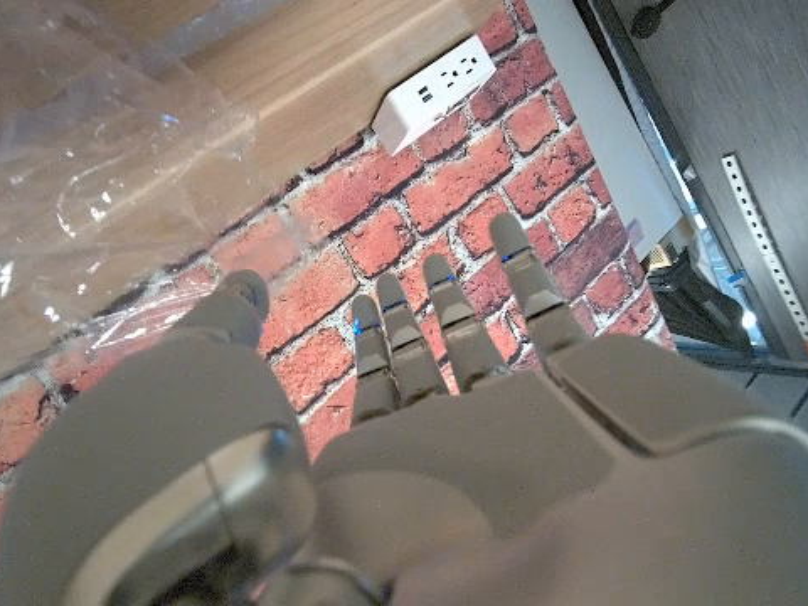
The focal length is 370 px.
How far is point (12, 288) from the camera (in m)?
0.241
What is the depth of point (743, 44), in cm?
111.5
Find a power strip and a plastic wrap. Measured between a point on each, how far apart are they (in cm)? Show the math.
Power strip: at (425, 98), depth: about 40.5 cm
Plastic wrap: at (51, 167), depth: about 17.5 cm
Gap across the image: about 24.9 cm
Depth gap = 40.5 - 17.5 = 23.0 cm
Straight-line distance = sqrt(gap across the image^2 + depth gap^2) = sqrt(24.9^2 + 23.0^2) = 33.9 cm
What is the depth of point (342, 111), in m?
0.369
